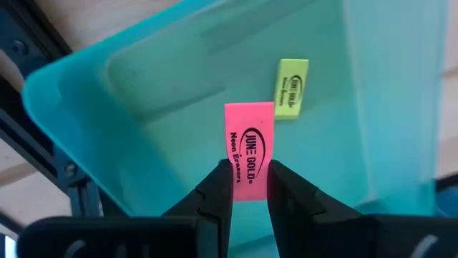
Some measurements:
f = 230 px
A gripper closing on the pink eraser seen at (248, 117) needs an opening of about 1.9 cm.
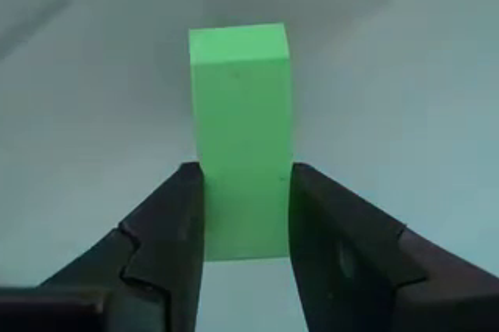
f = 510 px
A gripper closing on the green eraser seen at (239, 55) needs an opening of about 1.8 cm.
